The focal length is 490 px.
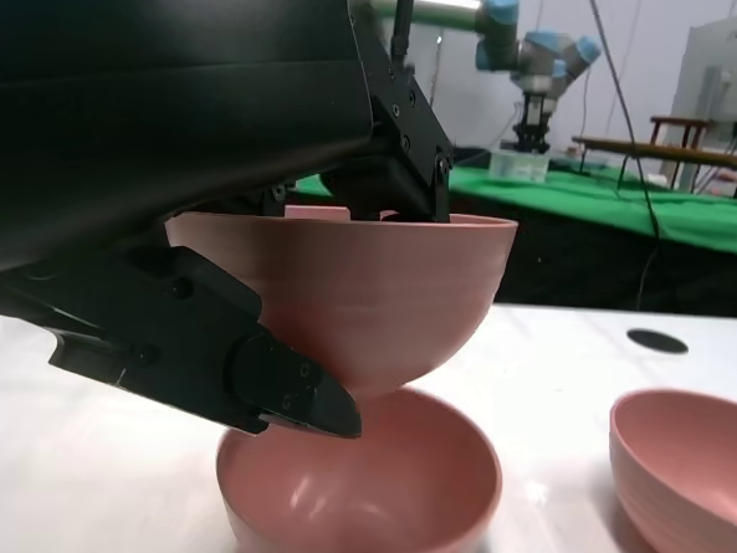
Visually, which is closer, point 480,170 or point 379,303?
point 379,303

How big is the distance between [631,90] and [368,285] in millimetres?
2341

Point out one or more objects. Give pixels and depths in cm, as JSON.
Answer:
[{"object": "held bowl", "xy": [351, 286], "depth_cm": 11.5}, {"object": "green-covered table", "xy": [600, 205], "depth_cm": 84.0}]

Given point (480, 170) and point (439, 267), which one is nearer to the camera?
point (439, 267)

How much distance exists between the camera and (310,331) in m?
0.12

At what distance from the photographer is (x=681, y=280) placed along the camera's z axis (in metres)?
0.88

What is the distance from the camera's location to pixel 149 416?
32.8cm

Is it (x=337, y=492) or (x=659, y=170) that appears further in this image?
(x=659, y=170)

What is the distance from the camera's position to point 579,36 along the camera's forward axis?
1980 millimetres

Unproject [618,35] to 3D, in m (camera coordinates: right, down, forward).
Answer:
(1.021, -0.987, 1.963)

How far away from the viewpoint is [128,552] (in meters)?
0.23

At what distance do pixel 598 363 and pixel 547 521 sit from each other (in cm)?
23.1

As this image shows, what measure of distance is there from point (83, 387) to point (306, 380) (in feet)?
1.03

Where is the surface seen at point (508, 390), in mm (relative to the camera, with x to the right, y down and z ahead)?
(113, 92, 394)

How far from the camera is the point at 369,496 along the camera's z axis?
25.6 cm

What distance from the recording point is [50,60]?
0.173ft

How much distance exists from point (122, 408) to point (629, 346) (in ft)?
1.52

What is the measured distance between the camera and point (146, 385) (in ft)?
0.28
